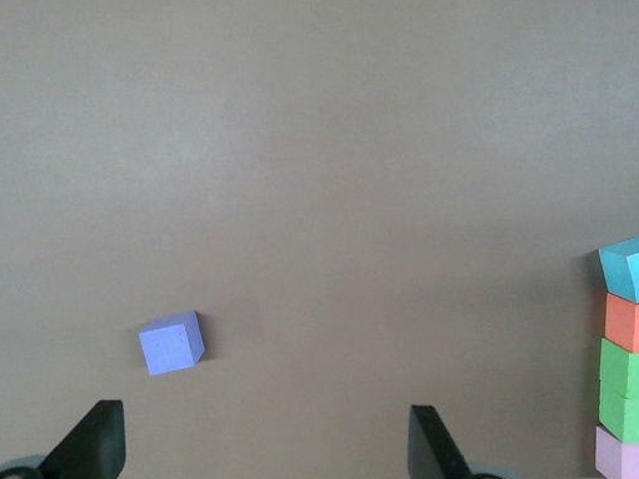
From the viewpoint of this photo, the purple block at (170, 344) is 62.2 cm away.
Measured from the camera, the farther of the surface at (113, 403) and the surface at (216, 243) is the surface at (216, 243).
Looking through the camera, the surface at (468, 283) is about 66.2 cm away.
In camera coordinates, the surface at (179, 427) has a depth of 69.0 cm.
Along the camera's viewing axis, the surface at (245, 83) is 62.6 cm out.
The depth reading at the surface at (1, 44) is 61.8 cm.
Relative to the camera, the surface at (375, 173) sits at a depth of 64.2 cm.
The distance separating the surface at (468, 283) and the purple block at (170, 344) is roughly 40.4 cm.
